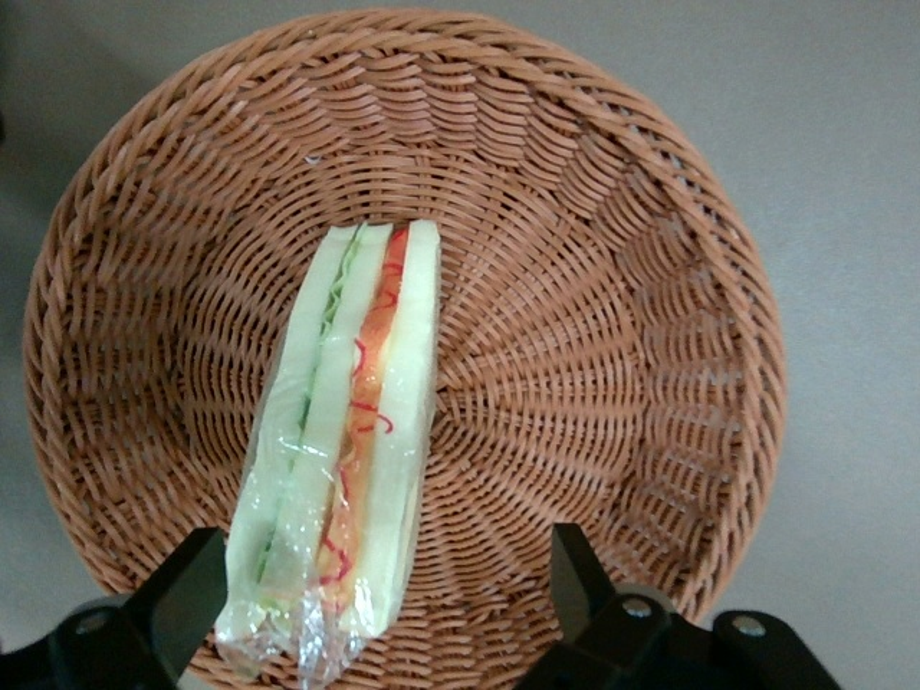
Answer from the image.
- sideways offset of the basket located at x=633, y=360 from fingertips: right 8.7cm
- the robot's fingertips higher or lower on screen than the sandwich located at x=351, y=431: lower
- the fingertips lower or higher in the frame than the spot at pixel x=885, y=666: higher
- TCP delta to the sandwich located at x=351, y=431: left 2.2cm, up 2.7cm and forward 1.1cm
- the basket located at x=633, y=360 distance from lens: 24.5cm
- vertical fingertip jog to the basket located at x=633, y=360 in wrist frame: up 3.5cm
